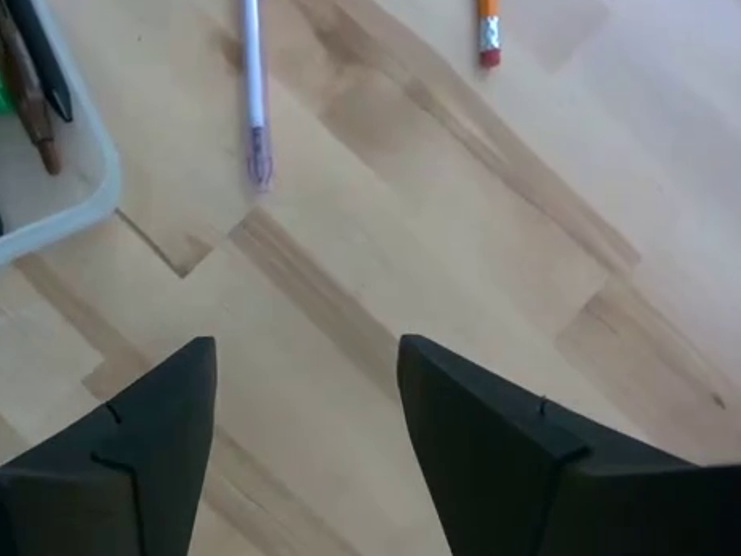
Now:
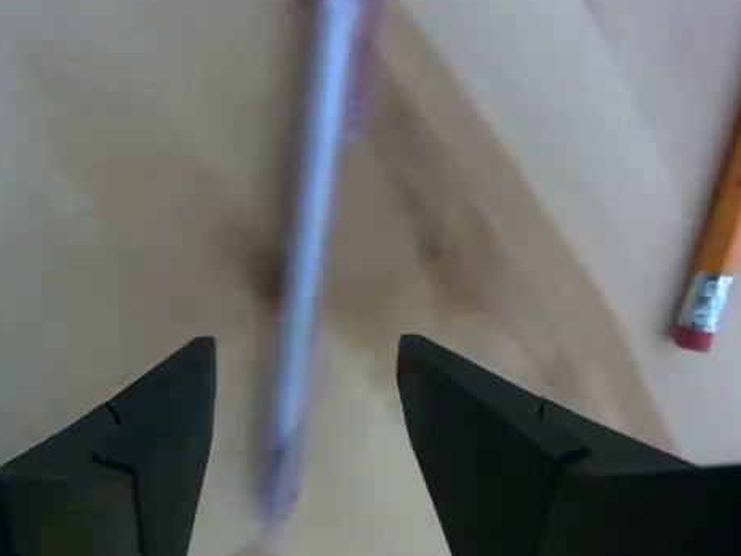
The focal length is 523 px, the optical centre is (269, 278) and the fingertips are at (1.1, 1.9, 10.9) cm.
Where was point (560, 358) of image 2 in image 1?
[414, 80]
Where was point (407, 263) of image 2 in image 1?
[311, 42]
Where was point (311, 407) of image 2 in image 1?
[270, 114]
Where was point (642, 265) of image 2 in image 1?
[449, 25]
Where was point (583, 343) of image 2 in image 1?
[426, 73]
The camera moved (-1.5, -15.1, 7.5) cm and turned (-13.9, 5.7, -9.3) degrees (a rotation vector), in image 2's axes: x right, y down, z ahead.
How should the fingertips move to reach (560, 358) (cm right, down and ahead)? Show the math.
Match in image 1: (414, 80)
Lens distortion: small
With the camera's turn undone = (414, 80) rotated by (13.9, -5.7, 9.3) degrees = (418, -48)
Shift in y = -48 - 358 = -406 px
Pixels from centre = -48 - 278 = -326 px
Depth = (focal length × move down - pixels from centre × move ahead) / shift = (523 × (-15.1) - (-326) × 7.5) / (-406) = (-7897.3 - (-2445)) / (-406) = -5452.3 / (-406) = 13.4 cm
Right of the camera = (x - centre x) × depth / focal length = (560 - 269) × 13.4 / 523 = 7.5 cm
Down from the camera = (y - centre y) × depth / focal length = (358 - 278) × 13.4 / 523 = 2.0 cm
From the fingertips = (right, down, depth) - fingertips = (7.5, 2.0, 13.4) - (1.1, 1.9, 10.9) = (6.4, 0.1, 2.5) cm
Between the fingers? no
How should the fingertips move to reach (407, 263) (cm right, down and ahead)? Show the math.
Match in image 1: (311, 42)
Lens distortion: small
With the camera's turn undone = (311, 42) rotated by (13.9, -5.7, 9.3) degrees = (316, -122)
Shift in y = -122 - 263 = -385 px
Pixels from centre = -122 - 278 = -400 px
Depth = (focal length × move down - pixels from centre × move ahead) / shift = (523 × (-15.1) - (-400) × 7.5) / (-385) = (-7897.3 - (-3000)) / (-385) = -4897.3 / (-385) = 12.7 cm
Right of the camera = (x - centre x) × depth / focal length = (407 - 269) × 12.7 / 523 = 3.4 cm
Down from the camera = (y - centre y) × depth / focal length = (263 - 278) × 12.7 / 523 = -0.4 cm
From the fingertips = (right, down, depth) - fingertips = (3.4, -0.4, 12.7) - (1.1, 1.9, 10.9) = (2.3, -2.3, 1.8) cm
Between the fingers? no
